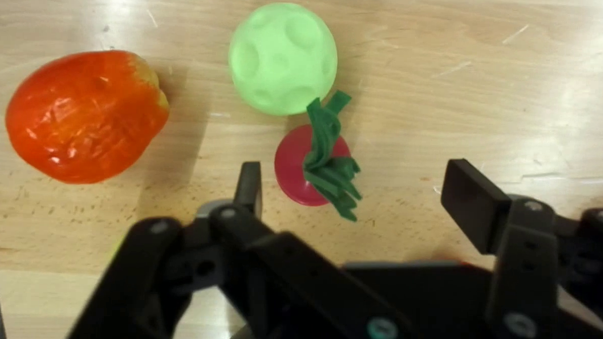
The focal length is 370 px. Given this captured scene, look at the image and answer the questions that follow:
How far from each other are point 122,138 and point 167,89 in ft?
0.210

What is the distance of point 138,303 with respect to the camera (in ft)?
0.262

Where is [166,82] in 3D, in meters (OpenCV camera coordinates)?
(-0.094, -0.061, 0.260)

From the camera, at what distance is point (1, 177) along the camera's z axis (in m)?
0.281

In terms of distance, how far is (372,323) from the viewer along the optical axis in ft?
0.225

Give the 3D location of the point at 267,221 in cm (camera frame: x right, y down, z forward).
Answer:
(-2.6, 3.9, 28.3)

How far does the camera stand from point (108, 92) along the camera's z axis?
0.202 metres

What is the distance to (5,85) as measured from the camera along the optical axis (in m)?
0.264

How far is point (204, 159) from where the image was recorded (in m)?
0.273

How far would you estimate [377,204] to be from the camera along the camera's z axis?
27.5cm

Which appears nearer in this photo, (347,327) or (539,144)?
(347,327)

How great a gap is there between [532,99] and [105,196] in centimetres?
31.3

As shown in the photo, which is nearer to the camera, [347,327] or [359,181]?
[347,327]

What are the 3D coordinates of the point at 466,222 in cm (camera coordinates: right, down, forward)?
(6.3, 2.0, 14.3)

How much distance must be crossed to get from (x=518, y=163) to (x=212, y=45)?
227mm

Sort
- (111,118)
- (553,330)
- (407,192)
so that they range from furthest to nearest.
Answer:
(407,192), (111,118), (553,330)

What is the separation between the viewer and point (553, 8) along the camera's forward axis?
23.7 cm

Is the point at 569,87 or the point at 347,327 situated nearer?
the point at 347,327

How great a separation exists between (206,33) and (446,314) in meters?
0.231

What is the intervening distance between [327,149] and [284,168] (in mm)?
57

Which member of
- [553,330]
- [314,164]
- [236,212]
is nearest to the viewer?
[553,330]

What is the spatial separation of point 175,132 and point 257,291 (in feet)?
0.657

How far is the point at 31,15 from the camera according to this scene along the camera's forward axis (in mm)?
251
